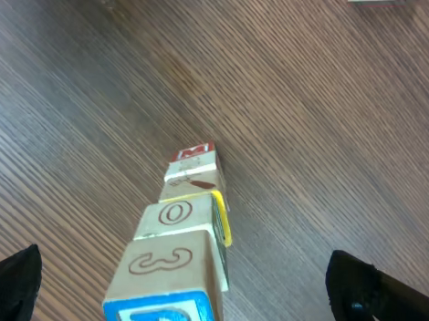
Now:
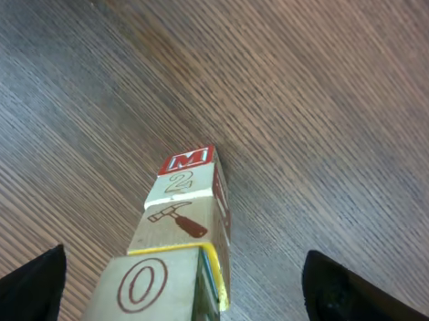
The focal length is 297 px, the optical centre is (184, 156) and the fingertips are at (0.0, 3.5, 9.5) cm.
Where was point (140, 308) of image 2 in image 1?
[176, 222]
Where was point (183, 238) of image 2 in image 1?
[198, 190]
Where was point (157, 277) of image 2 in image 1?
[185, 208]
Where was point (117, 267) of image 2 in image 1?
[155, 208]
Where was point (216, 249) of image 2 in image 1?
[222, 197]
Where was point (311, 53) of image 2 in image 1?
[285, 68]
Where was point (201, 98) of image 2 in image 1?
[202, 104]
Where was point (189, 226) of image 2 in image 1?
[201, 184]
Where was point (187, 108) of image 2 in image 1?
[191, 112]
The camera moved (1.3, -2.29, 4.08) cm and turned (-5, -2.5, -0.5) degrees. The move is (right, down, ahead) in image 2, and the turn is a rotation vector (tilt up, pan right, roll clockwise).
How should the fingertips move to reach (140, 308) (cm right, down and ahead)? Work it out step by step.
Match in image 1: (176, 222)
Lens distortion: small
Without the rotation = (176, 222) rotated by (5, 2.5, 0.5) degrees = (189, 195)
Disparity in y = 195 - 308 = -113 px
Pixels from centre = 195 - 156 = 39 px
Depth = (focal length · move down - pixels from centre · move ahead) / disparity = (297 · (-2.29) - 39 · 4.08) / (-113) = (-680.13 - 159.12) / (-113) = -839.25 / (-113) = 7.4 cm
Right of the camera = (x - centre x) · depth / focal length = (140 - 184) · 7.4 / 297 = -1.1 cm
Down from the camera = (y - centre y) · depth / focal length = (308 - 156) · 7.4 / 297 = 3.8 cm
From the fingertips = (right, down, depth) - fingertips = (-1.1, 3.8, 7.4) - (0.0, 3.5, 9.5) = (-1.1, 0.3, -2.1) cm
Between the fingers? yes
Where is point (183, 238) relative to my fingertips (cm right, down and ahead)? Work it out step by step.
Match in image 1: (198, 190)
Lens distortion: small
Without the rotation = (198, 190) rotated by (5, 2.5, 0.5) degrees = (211, 164)
Disparity in y = 164 - 238 = -74 px
Pixels from centre = 164 - 156 = 8 px
Depth = (focal length · move down - pixels from centre · move ahead) / disparity = (297 · (-2.29) - 8 · 4.08) / (-74) = (-680.13 - 32.64) / (-74) = -712.77 / (-74) = 9.6 cm
Right of the camera = (x - centre x) · depth / focal length = (183 - 184) · 9.6 / 297 = 0.0 cm
Down from the camera = (y - centre y) · depth / focal length = (238 - 156) · 9.6 / 297 = 2.7 cm
From the fingertips = (right, down, depth) - fingertips = (0.0, 2.7, 9.6) - (0.0, 3.5, 9.5) = (0.0, -0.8, 0.1) cm
Between the fingers? yes
